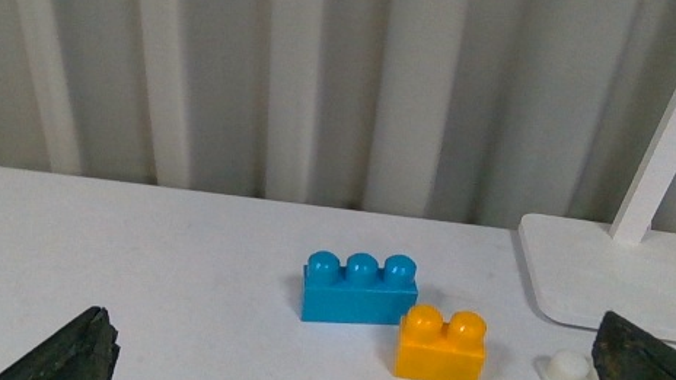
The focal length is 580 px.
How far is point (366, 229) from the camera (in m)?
0.643
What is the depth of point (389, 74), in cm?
63.8
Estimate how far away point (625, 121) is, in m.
0.656
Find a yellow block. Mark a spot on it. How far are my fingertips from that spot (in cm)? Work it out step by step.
Where the fingertips would meet: pixel (352, 326), depth ~ 10.2 cm
Yellow block: pixel (440, 345), depth ~ 43.9 cm
Ahead = object depth - fingertip depth = 43.9 - 10.2 = 33.7 cm
Right of the fingertips ~ 10.1 cm
Down from the fingertips ~ 7.6 cm
Straight-line distance = sqrt(ahead**2 + right**2 + down**2) = sqrt(33.7**2 + 10.1**2 + 7.6**2) = 36.0 cm
